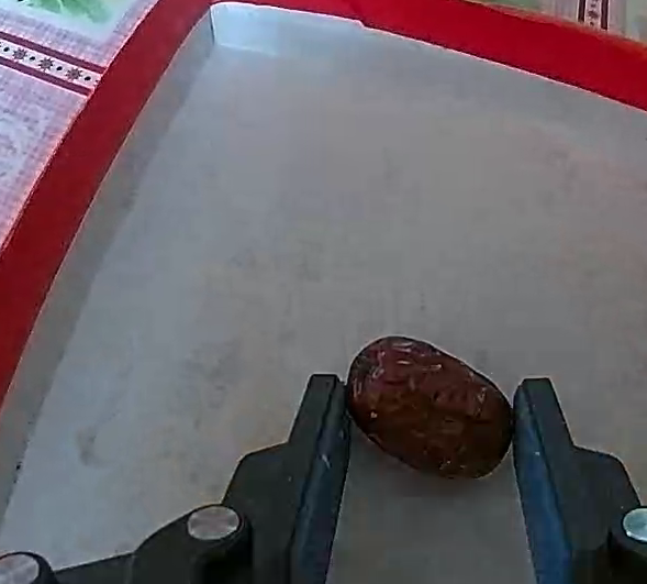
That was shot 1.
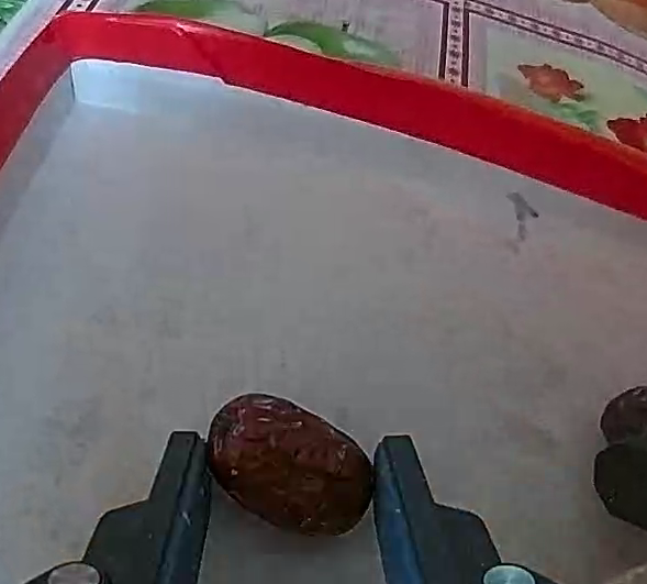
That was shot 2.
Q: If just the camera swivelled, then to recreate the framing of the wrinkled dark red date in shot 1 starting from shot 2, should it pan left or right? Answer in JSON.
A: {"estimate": "left"}
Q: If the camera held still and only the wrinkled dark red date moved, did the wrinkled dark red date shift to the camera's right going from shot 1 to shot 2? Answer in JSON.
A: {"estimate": "no"}
